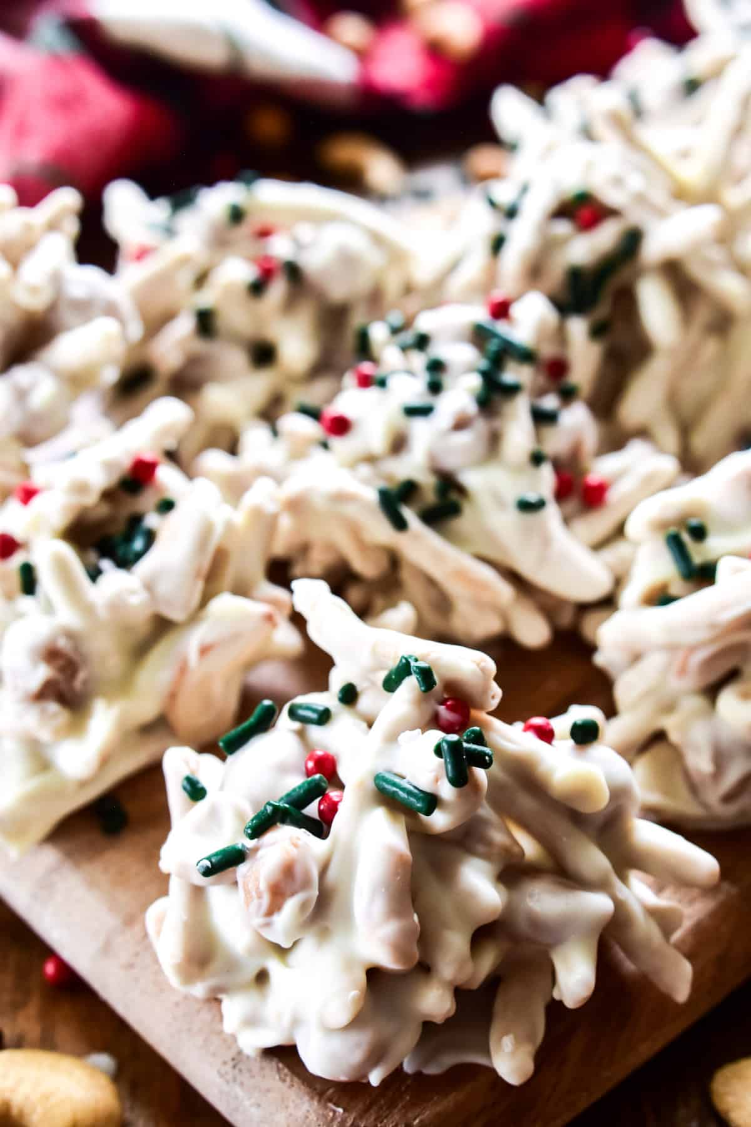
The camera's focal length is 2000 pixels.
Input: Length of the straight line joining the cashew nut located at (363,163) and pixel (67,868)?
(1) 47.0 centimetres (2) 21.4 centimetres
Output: (2)
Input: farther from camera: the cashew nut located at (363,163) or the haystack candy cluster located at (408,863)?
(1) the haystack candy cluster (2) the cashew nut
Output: (2)
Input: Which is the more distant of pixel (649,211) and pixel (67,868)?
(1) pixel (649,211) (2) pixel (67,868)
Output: (1)
